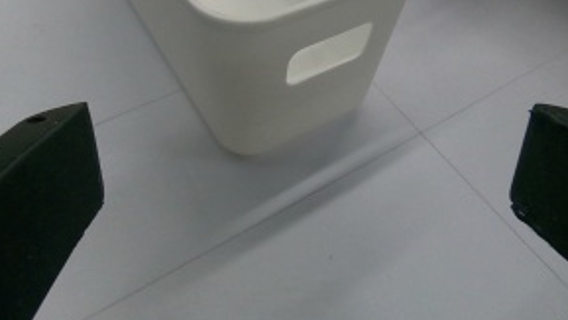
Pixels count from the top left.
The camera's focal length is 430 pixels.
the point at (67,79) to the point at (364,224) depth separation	3.8cm
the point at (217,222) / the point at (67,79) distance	12.6cm
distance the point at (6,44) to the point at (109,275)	16.5cm
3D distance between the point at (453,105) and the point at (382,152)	5.6cm
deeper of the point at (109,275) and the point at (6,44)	The point at (6,44)
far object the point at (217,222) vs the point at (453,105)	The point at (453,105)
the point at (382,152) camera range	22.4cm
